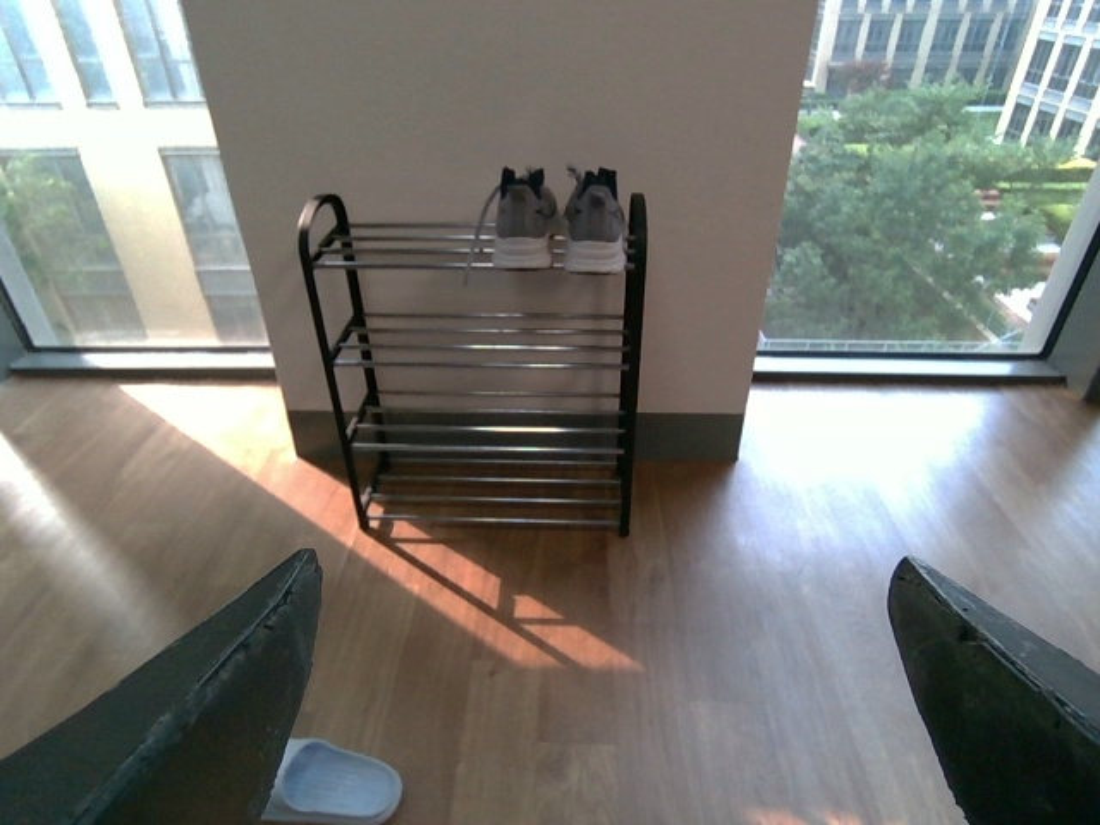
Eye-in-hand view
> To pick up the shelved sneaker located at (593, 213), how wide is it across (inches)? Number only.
3.0
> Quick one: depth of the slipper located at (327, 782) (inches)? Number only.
31.2
